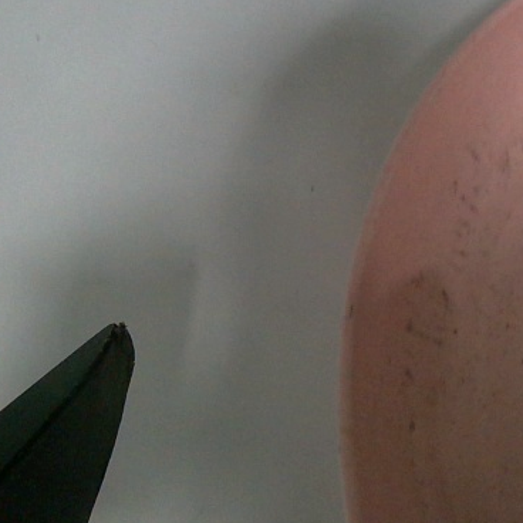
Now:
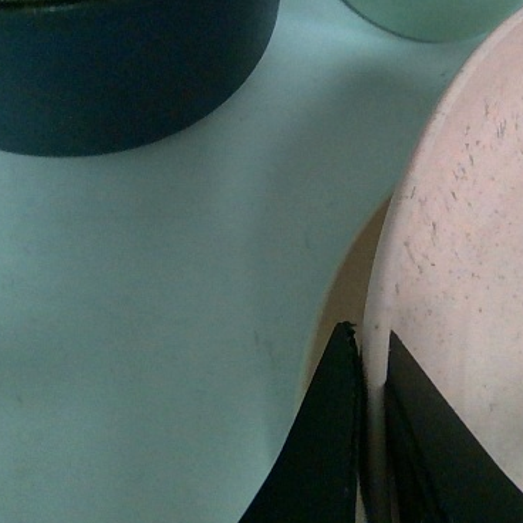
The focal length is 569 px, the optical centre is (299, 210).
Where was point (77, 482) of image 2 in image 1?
out of view
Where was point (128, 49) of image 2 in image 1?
out of view
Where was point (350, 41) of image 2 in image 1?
out of view
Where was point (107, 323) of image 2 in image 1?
out of view
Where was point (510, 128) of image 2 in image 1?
moved
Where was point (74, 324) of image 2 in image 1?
out of view
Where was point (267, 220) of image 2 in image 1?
out of view
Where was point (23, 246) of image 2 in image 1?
out of view
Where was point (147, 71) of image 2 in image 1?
out of view
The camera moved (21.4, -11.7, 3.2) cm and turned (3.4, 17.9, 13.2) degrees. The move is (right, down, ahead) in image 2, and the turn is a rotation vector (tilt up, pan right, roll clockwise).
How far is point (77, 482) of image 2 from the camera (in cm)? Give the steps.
In image 1: out of view, so can't triangulate
Estimated depth ≈ 16.3 cm
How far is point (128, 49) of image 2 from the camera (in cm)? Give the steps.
In image 1: out of view, so can't triangulate
Estimated depth ≈ 14.9 cm
